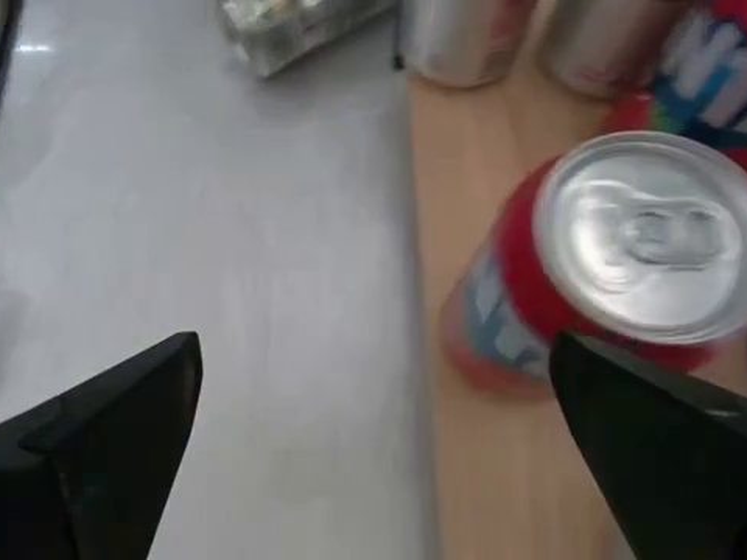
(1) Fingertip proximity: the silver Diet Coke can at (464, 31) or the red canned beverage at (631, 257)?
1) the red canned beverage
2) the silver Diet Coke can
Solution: 1
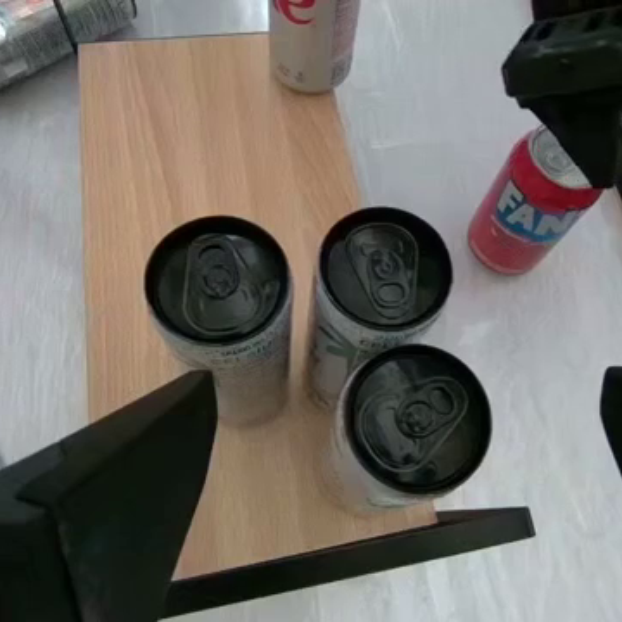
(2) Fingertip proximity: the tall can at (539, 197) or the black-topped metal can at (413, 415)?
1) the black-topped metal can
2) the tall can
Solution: 1
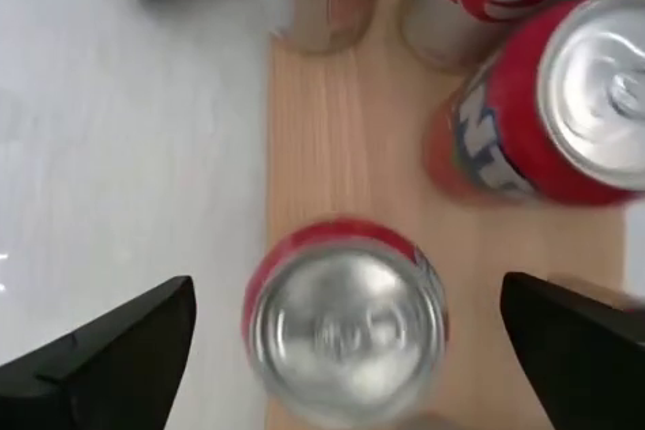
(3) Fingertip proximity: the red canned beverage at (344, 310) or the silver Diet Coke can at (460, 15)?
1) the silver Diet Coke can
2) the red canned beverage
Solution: 2
